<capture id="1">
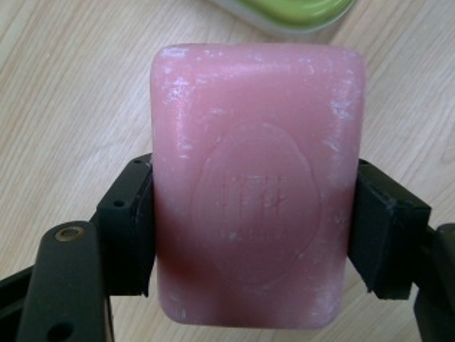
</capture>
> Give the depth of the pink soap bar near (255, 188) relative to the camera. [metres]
0.074m
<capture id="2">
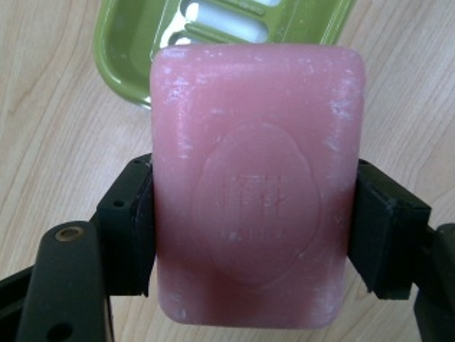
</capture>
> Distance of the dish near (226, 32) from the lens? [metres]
0.150m
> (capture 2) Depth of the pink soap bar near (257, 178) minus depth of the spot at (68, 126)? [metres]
-0.095m
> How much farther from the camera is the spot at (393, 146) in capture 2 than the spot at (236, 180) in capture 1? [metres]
0.095m
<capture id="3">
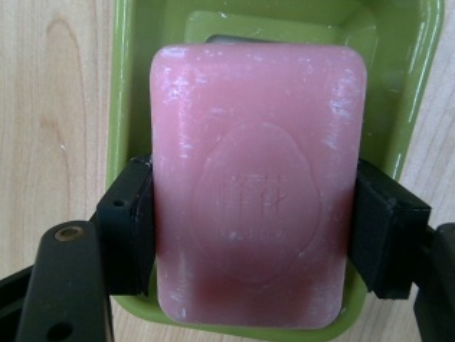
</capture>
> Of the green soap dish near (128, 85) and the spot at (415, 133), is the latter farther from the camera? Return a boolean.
True
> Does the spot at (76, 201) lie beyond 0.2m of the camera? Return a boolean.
False
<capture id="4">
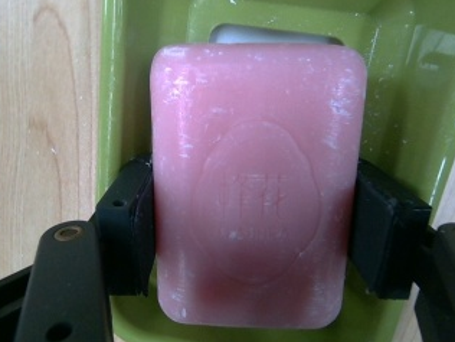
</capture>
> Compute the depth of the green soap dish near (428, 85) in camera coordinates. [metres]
0.087m
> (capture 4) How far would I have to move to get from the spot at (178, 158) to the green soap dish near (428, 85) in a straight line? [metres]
0.070m
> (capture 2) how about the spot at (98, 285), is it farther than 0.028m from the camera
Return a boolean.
True
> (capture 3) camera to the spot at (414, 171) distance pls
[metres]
0.133m
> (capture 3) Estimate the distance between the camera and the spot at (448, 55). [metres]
0.122m
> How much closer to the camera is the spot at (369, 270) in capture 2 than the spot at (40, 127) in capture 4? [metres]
0.045m
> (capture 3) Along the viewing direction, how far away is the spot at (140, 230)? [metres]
0.073m
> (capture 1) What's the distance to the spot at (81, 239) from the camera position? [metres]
0.066m
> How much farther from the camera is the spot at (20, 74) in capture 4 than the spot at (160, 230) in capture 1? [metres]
0.035m
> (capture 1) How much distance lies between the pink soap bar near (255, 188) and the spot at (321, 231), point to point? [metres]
0.020m
